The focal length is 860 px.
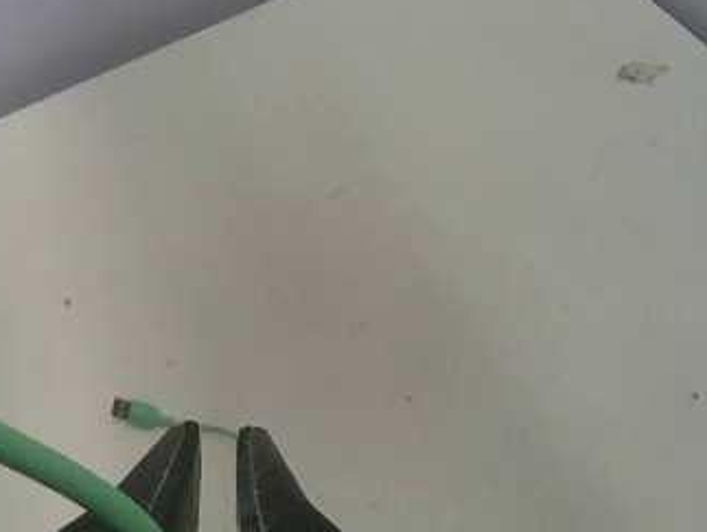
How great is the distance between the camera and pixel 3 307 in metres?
0.61

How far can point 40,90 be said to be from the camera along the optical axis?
796 millimetres

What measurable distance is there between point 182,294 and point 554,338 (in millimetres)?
247

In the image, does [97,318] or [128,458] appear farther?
[97,318]

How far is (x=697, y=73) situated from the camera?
2.083 ft

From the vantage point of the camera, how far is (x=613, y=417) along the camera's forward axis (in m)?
0.48

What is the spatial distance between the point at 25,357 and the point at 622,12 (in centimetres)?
51.1

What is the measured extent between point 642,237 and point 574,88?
145 mm

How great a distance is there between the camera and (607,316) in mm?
520

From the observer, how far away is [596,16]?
69.2 cm

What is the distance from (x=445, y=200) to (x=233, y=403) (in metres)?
0.20

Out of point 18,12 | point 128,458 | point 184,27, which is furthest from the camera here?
point 184,27

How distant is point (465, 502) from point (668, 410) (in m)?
0.12

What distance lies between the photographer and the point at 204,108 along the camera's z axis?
71.2 cm

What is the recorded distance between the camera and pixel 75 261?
0.62 m

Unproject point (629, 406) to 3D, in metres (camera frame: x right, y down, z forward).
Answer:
(0.149, 0.077, 0.480)

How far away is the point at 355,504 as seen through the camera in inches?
18.39

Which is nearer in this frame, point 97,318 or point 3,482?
point 3,482

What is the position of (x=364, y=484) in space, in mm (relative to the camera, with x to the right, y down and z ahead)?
(6, 122, 474)

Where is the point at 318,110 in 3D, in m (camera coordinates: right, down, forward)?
(-0.029, -0.120, 0.683)

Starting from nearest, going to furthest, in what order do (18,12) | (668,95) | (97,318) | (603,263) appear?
(603,263) < (97,318) < (668,95) < (18,12)

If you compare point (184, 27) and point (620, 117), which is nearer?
point (620, 117)

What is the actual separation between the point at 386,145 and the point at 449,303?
0.15 metres
